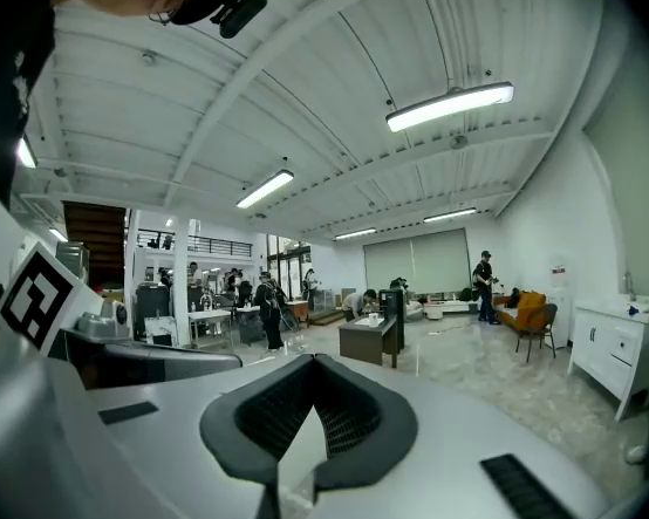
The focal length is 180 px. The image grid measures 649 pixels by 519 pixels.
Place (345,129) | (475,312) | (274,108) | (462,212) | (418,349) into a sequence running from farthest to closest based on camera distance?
(475,312)
(462,212)
(418,349)
(345,129)
(274,108)

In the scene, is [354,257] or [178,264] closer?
[178,264]

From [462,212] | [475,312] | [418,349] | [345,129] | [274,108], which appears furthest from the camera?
[475,312]

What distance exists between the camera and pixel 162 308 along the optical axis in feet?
7.89

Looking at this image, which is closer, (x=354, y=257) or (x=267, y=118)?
(x=267, y=118)

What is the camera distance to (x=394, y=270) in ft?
17.48

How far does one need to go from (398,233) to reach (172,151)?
18.086ft

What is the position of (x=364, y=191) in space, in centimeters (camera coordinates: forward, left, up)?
(330.0, -78.6, 131.5)

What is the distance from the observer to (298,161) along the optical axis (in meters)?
2.30

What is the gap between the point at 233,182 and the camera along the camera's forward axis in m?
2.57

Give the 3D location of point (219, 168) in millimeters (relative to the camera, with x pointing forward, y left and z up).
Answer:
(2165, 1489, 1335)

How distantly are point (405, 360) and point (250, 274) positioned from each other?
4.62m

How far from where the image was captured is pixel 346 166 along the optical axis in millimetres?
2504

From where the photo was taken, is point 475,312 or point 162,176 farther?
point 475,312

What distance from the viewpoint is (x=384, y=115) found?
5.156ft

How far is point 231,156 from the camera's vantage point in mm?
1998

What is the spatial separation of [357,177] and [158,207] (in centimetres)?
348.7

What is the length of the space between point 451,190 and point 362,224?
2212 mm

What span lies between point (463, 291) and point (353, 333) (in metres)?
4.80

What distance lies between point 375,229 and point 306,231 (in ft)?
6.47

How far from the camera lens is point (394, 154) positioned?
2.17m

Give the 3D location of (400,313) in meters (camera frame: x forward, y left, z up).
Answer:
(2.735, -1.250, -0.876)

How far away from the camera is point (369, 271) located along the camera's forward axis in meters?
5.57
